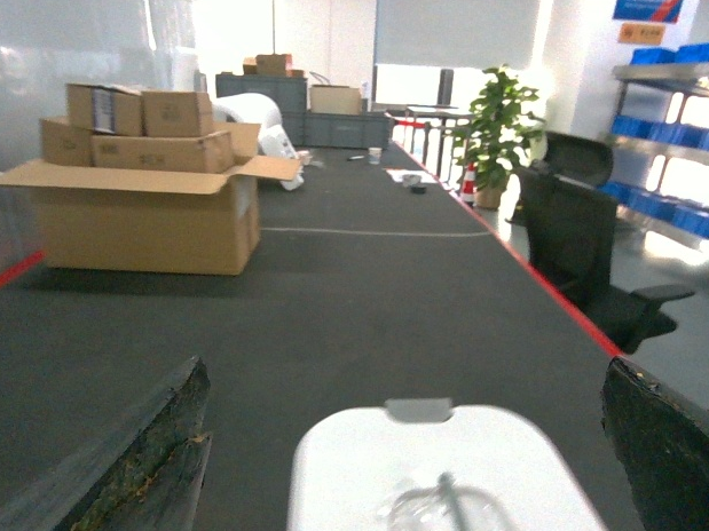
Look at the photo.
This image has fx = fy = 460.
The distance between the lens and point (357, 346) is 861 mm.
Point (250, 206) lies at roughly 1199 mm from the camera.
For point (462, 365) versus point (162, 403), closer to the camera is point (162, 403).
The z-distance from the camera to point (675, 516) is 76 mm.
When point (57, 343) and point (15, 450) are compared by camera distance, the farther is point (57, 343).
